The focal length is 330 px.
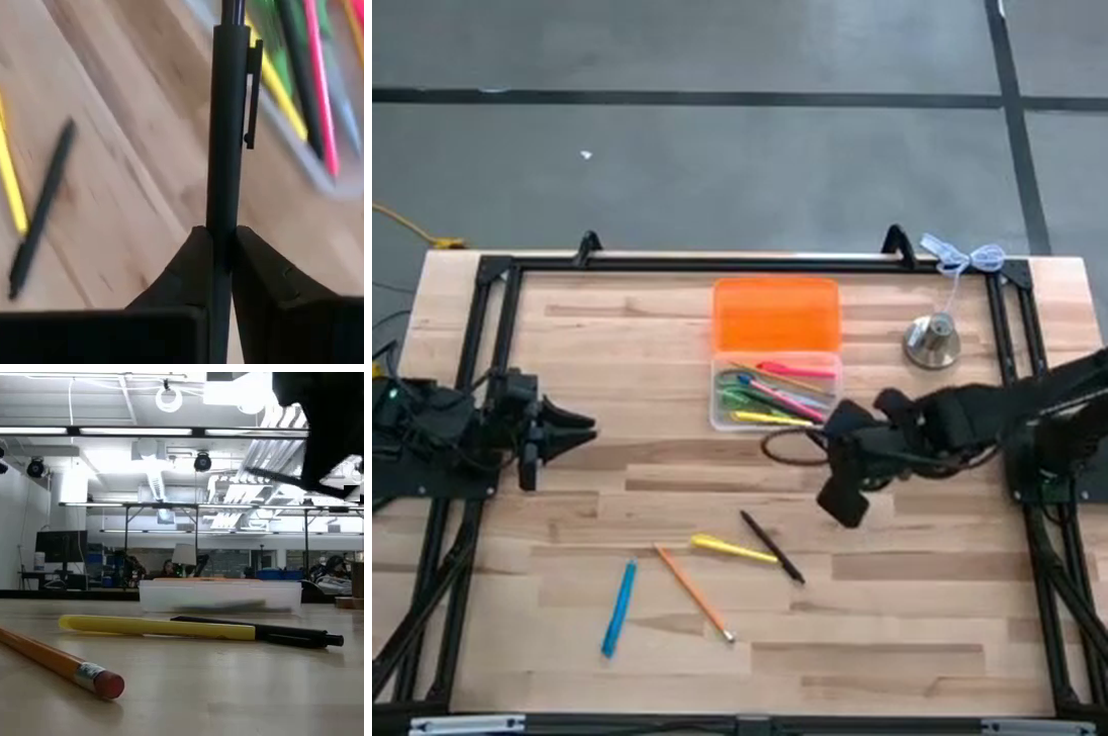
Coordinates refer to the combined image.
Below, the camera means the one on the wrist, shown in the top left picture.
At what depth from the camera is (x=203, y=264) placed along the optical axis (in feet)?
0.243

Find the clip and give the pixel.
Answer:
(255, 101)

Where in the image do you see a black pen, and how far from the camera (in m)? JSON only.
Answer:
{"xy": [226, 120], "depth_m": 0.093}

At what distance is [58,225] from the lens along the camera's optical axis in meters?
0.256

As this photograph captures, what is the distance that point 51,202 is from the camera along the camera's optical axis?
0.840ft

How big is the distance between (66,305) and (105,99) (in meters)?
0.163

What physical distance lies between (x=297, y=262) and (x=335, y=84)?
140 mm

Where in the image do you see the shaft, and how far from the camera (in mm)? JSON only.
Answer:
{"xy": [223, 224], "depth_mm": 98}

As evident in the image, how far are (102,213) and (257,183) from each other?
0.122m

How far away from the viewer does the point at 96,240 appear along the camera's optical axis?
0.253m

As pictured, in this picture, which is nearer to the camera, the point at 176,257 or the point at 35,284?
the point at 176,257

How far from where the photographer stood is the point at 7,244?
0.257 m

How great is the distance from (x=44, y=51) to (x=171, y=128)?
0.423 ft

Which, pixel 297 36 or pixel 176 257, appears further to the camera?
pixel 297 36

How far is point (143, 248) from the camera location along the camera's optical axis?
9.82 inches

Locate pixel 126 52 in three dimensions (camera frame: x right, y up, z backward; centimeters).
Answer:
(-4.5, 10.8, -27.0)

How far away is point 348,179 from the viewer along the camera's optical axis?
0.799ft

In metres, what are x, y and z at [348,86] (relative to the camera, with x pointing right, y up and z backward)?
(0.130, 0.075, -0.252)

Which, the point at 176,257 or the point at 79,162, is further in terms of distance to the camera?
the point at 79,162

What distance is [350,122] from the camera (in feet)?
0.813
